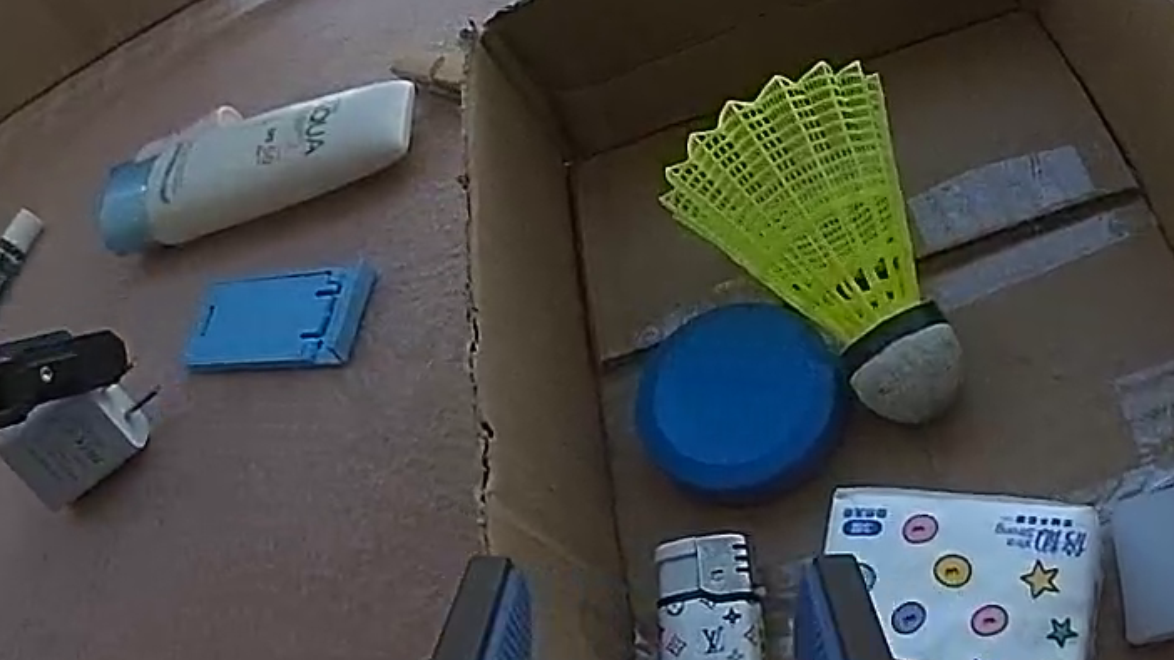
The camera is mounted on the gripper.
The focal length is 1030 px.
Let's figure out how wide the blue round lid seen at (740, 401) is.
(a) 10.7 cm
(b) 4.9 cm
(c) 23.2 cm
b

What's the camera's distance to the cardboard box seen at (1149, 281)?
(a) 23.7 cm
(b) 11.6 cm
a

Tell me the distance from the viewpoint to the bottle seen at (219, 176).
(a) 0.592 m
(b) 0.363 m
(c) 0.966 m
b

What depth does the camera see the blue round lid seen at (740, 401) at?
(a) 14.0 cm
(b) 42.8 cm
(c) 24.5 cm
c

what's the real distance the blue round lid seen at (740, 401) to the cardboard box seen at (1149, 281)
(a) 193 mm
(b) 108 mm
b

